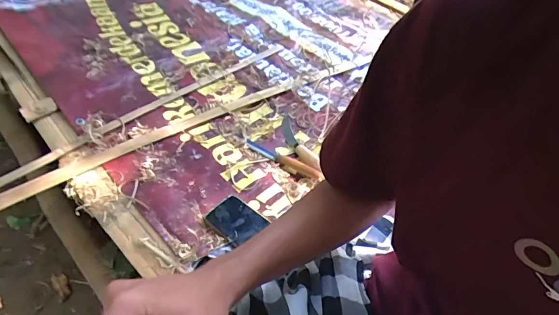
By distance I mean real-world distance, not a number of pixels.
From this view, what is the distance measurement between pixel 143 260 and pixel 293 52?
0.71 m

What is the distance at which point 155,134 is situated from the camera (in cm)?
82.2

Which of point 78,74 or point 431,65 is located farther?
point 78,74

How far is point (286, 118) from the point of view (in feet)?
2.92

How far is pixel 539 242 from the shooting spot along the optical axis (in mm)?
221

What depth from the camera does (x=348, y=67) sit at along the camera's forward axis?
41.12 inches

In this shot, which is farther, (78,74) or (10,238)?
(10,238)

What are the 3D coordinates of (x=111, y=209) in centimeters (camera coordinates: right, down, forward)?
(-30.5, 9.4, 69.8)

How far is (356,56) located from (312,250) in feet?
2.76

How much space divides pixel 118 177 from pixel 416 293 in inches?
23.47

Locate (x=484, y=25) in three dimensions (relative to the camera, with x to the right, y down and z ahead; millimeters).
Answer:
(117, -75, 219)

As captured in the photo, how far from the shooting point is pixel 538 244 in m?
0.22

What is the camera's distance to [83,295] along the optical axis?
102.5 centimetres

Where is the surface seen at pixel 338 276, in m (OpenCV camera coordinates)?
(0.064, 0.129, 0.418)

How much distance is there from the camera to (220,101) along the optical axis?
36.20 inches

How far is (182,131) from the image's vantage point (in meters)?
0.84

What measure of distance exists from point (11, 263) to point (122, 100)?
61.6cm

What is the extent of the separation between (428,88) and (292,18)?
1086 mm

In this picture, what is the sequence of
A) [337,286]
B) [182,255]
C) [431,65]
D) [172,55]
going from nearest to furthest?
[431,65] → [337,286] → [182,255] → [172,55]

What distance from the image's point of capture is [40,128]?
849 mm

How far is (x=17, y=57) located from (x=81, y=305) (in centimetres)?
65.6

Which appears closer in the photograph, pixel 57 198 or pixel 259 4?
pixel 57 198

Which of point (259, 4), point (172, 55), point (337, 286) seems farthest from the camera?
point (259, 4)
